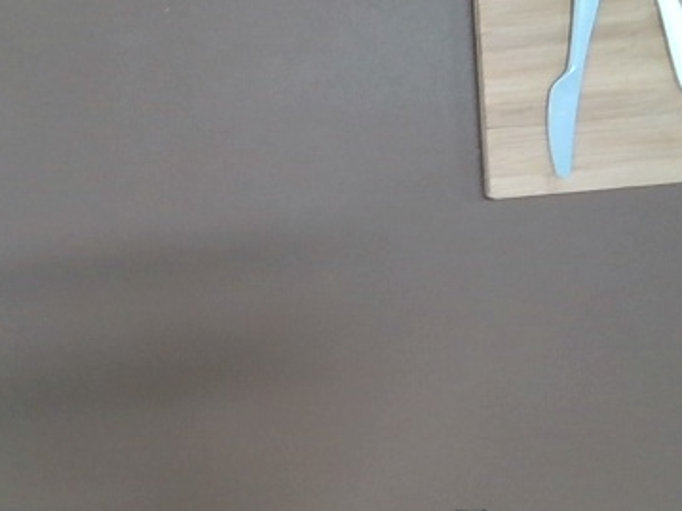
What's the range from the camera to the cutting board located at (x=681, y=120)? Round it.
58 centimeters
Compute the norm of the vector from the point at (x=293, y=416) to the cutting board located at (x=681, y=120). Round it.
39 centimeters
Let me know the depth of the point at (x=145, y=151). Round it.
58 centimeters
Determine the distance from the point at (x=297, y=439) to the point at (x=86, y=10). Round it.
39 centimeters
Report the depth value at the point at (x=430, y=33). Round it.
58 centimeters
Please report the distance between the lens and the point at (x=297, y=439). Round it.
63 centimeters
What's the camera's distance to the point at (x=293, y=416)? Round it.
62 centimeters
